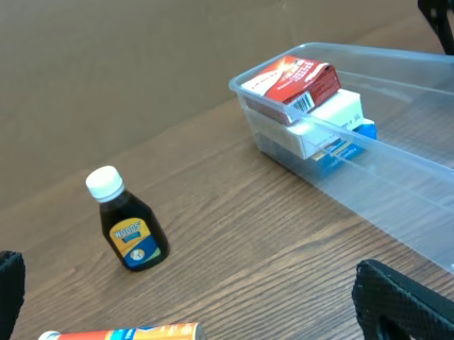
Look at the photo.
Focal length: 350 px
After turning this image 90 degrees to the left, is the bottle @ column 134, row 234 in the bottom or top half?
bottom
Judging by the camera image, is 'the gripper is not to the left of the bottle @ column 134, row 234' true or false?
true
